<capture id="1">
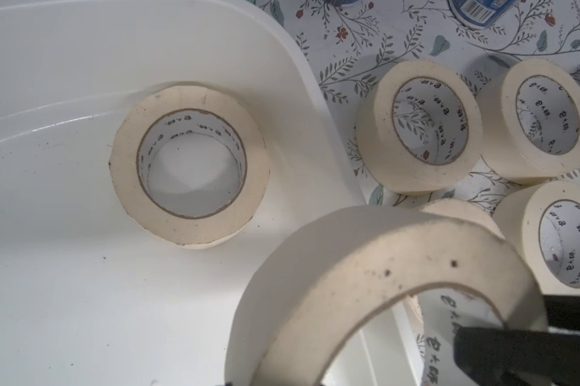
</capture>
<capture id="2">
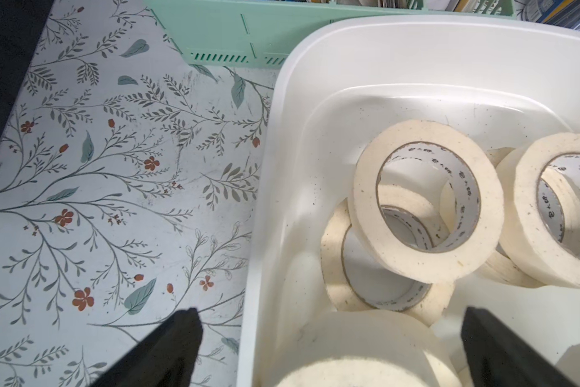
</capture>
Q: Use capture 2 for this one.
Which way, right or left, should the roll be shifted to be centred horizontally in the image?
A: left
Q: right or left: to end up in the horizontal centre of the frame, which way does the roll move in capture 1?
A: left
